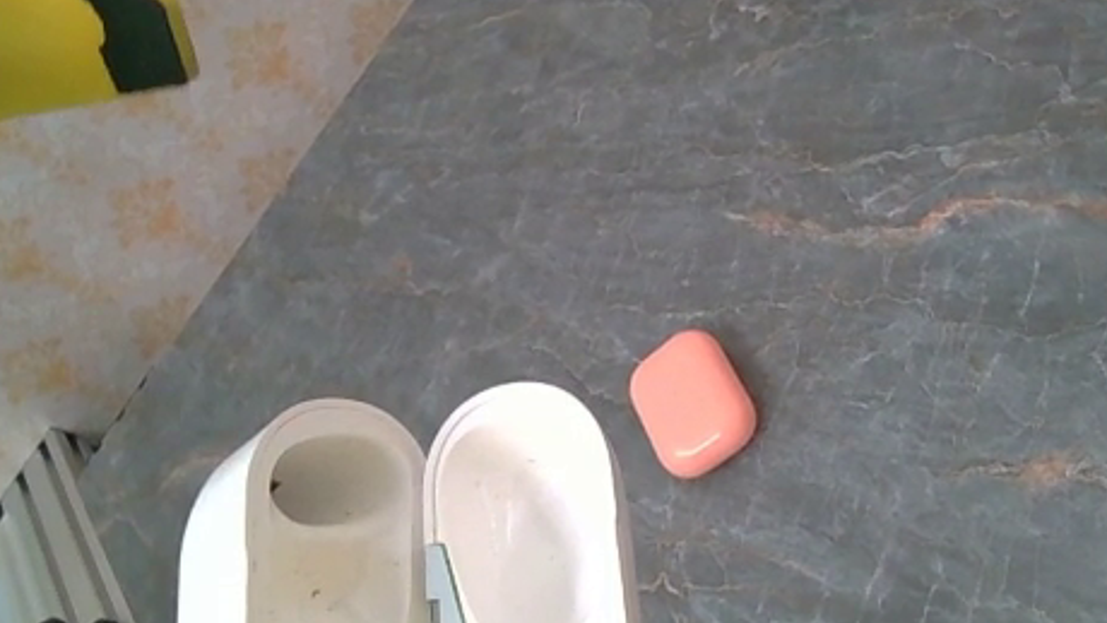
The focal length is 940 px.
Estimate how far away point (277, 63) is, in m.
0.696
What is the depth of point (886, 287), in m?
0.374
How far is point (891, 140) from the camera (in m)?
0.399
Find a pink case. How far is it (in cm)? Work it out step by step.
Position in the image: (694, 405)
Endpoints: (643, 427), (737, 380)
Apparent span = √((737 - 643)² + (427 - 380)²) = 105 px
True span ≈ 4.4 cm
Distance = focal length · true span / apparent span = 940 · 4.4 / 105 = 39.4 cm
